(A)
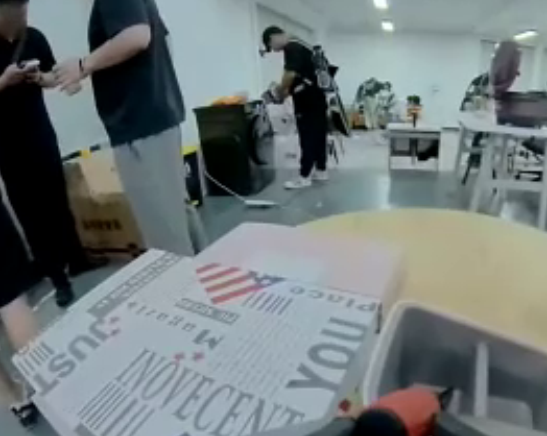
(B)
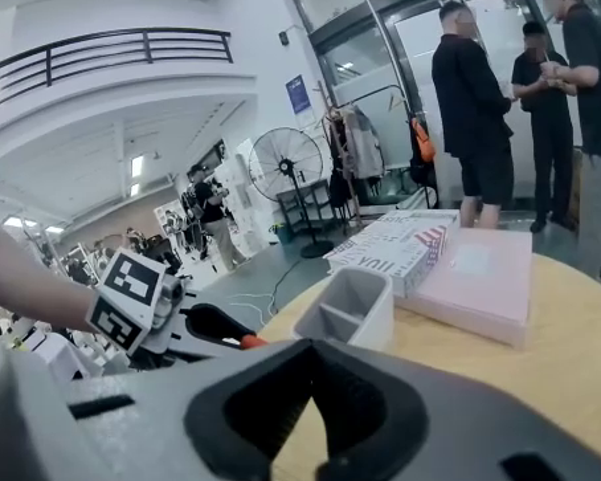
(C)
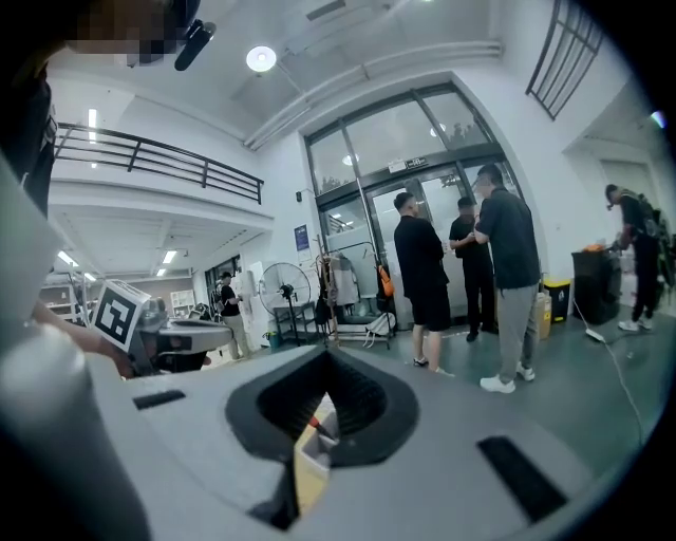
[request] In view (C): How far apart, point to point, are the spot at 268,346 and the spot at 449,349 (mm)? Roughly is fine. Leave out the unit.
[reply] 3015
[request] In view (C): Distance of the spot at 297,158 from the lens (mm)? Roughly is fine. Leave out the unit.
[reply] 2856
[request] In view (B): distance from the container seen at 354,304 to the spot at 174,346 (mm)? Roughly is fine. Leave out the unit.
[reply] 244
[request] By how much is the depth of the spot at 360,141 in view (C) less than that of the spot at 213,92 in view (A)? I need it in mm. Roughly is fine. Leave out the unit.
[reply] 1039
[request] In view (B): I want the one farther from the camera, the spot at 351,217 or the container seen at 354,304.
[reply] spot at 351,217
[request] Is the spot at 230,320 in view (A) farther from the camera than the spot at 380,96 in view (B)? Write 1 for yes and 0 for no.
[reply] 0
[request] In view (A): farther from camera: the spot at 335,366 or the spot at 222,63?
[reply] spot at 222,63
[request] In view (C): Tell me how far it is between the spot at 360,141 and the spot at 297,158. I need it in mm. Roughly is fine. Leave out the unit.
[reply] 1313
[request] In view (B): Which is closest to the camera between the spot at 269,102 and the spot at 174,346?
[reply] spot at 174,346
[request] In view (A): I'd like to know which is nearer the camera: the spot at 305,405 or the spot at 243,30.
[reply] spot at 305,405
